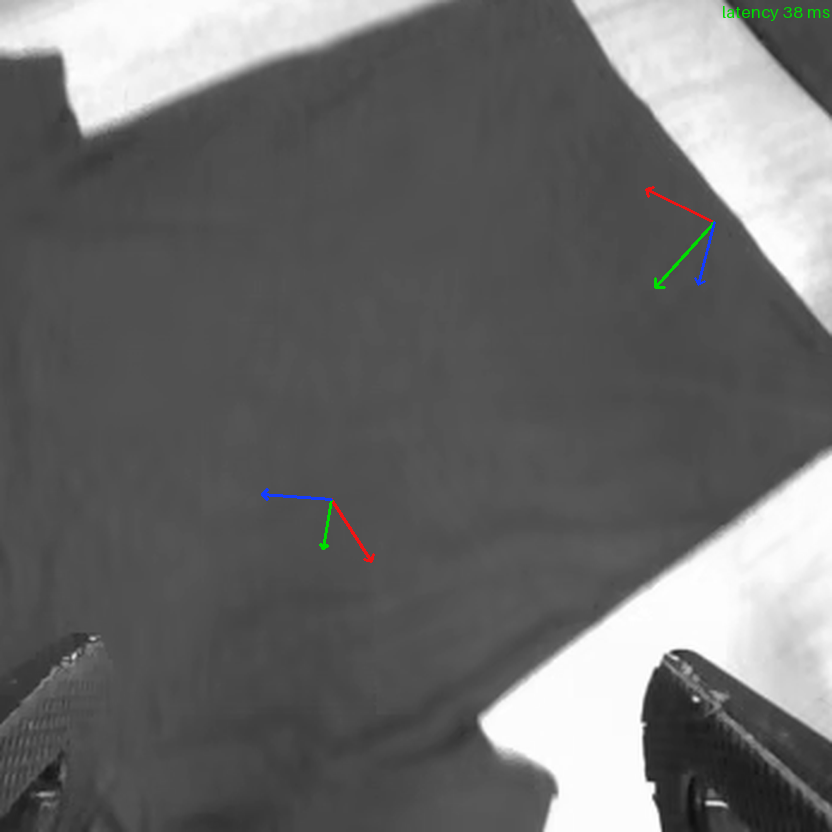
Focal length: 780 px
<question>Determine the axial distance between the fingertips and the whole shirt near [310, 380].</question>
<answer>16 inches.</answer>
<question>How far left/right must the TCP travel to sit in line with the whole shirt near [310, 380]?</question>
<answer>Left: 2 inches.</answer>
